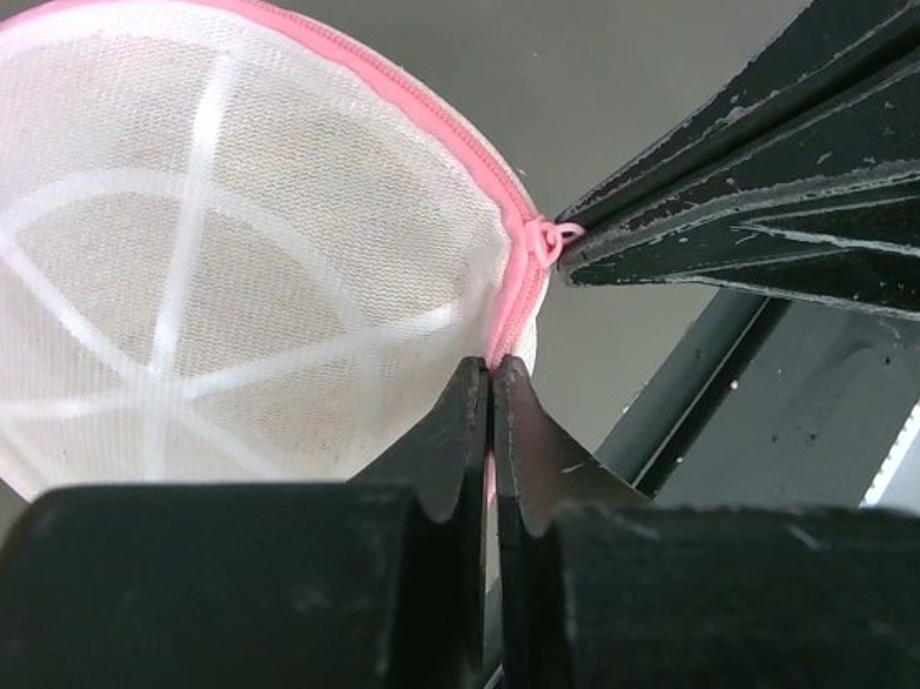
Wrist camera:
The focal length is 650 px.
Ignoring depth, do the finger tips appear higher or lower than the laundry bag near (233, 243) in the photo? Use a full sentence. The finger tips are lower in the photo.
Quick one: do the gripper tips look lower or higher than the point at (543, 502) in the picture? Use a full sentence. In the picture, the gripper tips appear higher than the point at (543, 502).
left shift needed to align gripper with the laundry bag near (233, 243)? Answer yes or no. yes
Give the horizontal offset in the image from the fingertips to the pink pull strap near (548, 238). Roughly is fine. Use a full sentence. Laterally, the pink pull strap near (548, 238) lies away from the gripper tips by 1 cm right.
